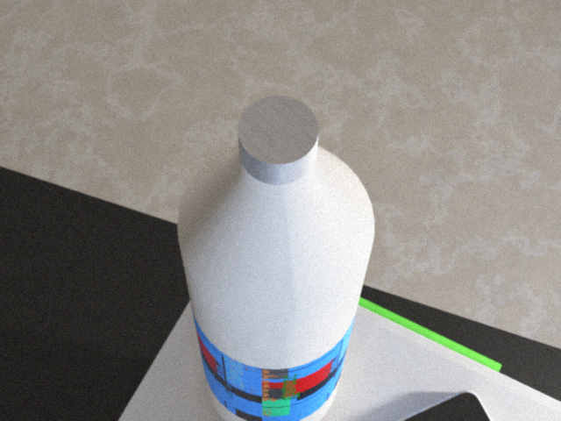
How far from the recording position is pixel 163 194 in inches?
71.99

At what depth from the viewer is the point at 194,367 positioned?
0.623m

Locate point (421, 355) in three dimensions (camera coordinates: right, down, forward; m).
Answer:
(0.095, 0.098, 0.629)

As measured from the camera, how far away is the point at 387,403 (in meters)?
0.614

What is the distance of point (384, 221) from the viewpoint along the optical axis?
5.935 ft

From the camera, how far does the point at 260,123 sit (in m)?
0.345

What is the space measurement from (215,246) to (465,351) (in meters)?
0.384

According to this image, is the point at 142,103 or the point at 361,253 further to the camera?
the point at 142,103

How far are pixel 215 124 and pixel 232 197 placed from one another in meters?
1.547

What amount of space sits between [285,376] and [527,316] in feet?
4.377

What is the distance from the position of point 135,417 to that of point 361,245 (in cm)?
27.2

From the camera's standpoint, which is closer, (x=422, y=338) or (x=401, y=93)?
(x=422, y=338)

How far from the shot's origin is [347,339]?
1.640ft

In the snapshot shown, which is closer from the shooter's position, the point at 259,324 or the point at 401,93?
the point at 259,324

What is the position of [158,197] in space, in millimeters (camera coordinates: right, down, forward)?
(-240, -25, 1825)

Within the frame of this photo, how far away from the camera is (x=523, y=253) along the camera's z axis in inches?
70.20

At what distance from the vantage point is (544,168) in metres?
1.867
